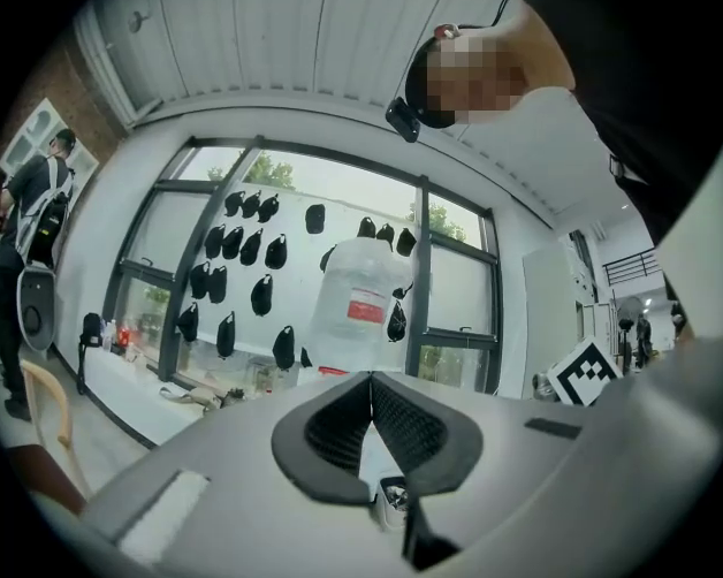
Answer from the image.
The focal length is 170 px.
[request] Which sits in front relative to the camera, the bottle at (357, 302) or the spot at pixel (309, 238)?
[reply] bottle at (357, 302)
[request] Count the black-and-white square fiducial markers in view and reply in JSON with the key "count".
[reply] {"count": 1}
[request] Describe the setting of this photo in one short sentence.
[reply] It is a bright indoor room with white walls and large dark-framed windows.
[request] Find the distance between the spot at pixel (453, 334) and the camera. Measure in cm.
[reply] 121
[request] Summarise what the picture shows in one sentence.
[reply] A fisheye view past a gripper's dark, textured fingers shows a large clear plastic bottle in front of a window area hung with many black bags, with a person in black leaning in at the upper right and another person standing at the left.
